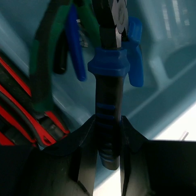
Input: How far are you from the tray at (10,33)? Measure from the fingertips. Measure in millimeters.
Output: 102
